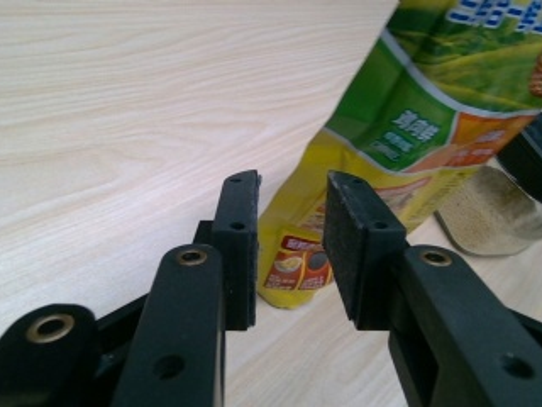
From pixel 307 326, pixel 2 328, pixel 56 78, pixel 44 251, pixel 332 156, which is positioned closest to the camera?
pixel 332 156

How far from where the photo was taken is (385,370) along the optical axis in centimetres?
19.4

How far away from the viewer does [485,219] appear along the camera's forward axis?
0.26 meters

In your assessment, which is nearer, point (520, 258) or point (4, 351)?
point (4, 351)

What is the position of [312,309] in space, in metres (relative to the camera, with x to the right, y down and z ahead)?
(0.023, 0.058, 0.202)

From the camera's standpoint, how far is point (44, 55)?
0.25 meters

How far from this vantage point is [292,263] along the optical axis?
16.4 centimetres

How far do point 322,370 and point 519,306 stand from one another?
171 mm

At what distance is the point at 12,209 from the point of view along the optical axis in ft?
0.58

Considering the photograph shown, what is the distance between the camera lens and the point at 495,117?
0.416 feet

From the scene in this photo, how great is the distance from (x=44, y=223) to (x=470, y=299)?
0.19 meters

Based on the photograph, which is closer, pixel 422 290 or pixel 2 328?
pixel 422 290

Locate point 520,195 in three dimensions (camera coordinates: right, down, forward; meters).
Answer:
(0.160, -0.005, 0.236)

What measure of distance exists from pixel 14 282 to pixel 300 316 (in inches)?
5.36

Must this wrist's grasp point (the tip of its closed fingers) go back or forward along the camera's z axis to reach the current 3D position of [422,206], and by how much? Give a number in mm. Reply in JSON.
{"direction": "forward", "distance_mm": 47}

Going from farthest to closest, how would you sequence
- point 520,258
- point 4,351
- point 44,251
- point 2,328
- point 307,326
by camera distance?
point 520,258, point 307,326, point 44,251, point 2,328, point 4,351

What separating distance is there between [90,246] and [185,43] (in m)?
0.22

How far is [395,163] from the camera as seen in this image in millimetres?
116

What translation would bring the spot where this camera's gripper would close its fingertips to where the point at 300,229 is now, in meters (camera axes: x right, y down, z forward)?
(0.003, 0.008, 0.033)

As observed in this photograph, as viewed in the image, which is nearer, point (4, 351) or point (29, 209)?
point (4, 351)

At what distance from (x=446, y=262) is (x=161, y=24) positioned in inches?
13.41

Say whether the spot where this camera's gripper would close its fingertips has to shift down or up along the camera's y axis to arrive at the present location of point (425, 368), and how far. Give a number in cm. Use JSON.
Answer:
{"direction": "down", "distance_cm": 2.9}

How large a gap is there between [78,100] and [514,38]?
0.780ft

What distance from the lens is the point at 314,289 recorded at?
185mm

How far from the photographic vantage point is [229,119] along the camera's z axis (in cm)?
28.1

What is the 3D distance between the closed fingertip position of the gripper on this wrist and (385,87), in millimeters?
42

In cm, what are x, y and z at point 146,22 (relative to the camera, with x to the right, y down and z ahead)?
(-11.1, -16.1, 32.5)
